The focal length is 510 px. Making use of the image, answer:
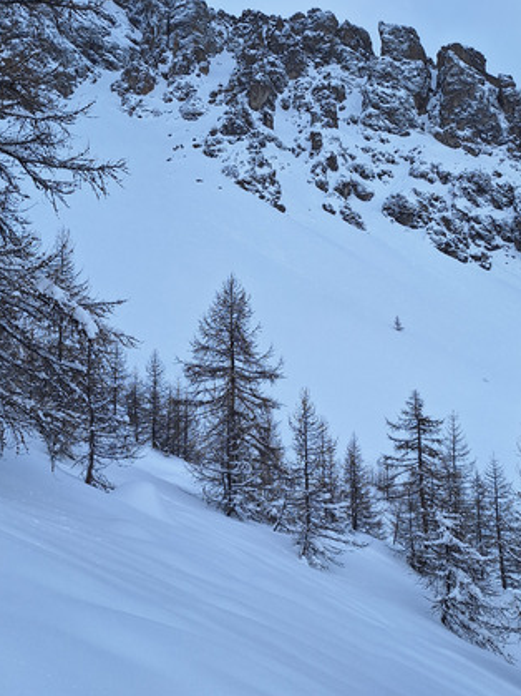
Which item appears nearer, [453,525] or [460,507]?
[453,525]

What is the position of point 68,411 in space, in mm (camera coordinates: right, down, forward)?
(-2291, 763, 5987)

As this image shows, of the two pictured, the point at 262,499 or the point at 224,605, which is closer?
the point at 224,605

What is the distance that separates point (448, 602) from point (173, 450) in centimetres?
3126

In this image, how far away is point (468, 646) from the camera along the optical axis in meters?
14.9

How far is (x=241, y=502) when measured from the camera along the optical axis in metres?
16.7

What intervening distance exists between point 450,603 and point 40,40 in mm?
18544

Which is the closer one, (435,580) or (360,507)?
(435,580)

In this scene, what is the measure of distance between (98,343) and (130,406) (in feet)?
116

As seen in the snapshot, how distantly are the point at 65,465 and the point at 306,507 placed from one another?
826 centimetres

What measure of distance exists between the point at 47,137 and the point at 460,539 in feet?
60.7

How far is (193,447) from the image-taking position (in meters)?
16.9

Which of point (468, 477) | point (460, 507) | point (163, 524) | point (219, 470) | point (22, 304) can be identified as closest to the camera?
point (22, 304)

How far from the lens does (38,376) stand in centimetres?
561

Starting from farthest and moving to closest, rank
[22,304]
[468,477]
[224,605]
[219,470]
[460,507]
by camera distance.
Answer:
[468,477] → [460,507] → [219,470] → [22,304] → [224,605]

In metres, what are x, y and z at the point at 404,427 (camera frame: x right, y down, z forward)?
(6.17, 3.50, 22.54)

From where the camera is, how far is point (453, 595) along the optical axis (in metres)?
16.8

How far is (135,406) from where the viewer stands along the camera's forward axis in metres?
38.6

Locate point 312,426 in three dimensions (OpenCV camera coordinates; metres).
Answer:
(2.23, 3.43, 22.36)

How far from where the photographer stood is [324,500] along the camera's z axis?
62.0 ft

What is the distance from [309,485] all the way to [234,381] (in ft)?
17.8

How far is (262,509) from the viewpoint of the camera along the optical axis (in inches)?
711

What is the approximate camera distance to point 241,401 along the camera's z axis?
17294mm
